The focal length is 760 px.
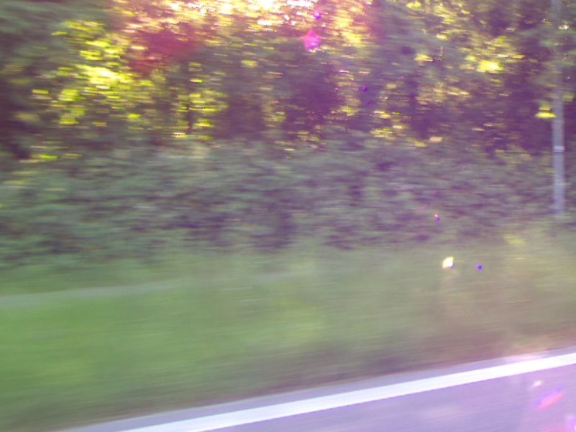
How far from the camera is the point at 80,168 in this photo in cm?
1383

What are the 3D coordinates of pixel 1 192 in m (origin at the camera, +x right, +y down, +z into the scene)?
(-4.16, -0.37, 11.93)

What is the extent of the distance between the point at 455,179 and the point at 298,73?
3.89 meters

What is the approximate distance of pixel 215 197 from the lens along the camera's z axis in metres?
12.9

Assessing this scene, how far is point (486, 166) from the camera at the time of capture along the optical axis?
15616 mm

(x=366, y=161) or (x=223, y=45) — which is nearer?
(x=366, y=161)

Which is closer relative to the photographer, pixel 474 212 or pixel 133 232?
pixel 133 232

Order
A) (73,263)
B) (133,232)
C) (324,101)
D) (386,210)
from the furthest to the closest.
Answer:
(324,101) > (386,210) > (133,232) > (73,263)

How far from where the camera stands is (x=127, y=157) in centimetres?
1282

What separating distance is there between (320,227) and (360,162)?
6.20 ft

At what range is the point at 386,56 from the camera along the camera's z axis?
14906 millimetres

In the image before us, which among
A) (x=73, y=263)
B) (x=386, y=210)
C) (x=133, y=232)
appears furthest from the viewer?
(x=386, y=210)

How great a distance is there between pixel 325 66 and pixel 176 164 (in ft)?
16.4

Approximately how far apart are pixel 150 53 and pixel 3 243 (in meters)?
8.43

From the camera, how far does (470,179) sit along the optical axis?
1462 centimetres

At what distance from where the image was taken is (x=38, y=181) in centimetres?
1203

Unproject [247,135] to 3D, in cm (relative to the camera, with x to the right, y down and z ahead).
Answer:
(-83, -167, 1654)

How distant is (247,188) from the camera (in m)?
13.0

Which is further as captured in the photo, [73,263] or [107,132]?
[107,132]

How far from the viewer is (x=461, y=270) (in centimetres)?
771

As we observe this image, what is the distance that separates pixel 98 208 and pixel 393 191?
17.0ft

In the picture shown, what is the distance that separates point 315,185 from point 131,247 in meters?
3.63

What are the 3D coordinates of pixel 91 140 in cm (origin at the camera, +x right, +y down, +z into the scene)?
(-370, -142, 1515)
